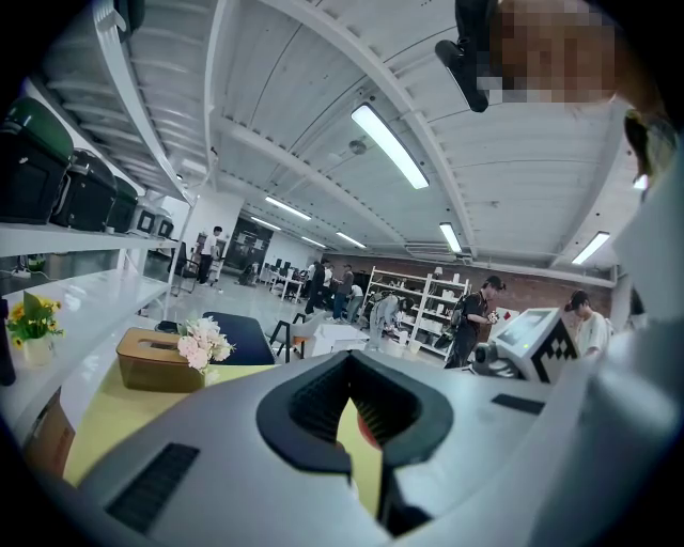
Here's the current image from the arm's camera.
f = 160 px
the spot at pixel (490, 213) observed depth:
2.1 metres.
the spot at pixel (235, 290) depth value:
4.2 metres.
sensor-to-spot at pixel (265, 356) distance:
0.7 metres.
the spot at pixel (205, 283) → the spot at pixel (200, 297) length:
1.3 metres.
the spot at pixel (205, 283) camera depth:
3.7 metres.
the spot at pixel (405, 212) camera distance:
3.2 metres.
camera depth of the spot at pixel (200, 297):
2.7 metres.
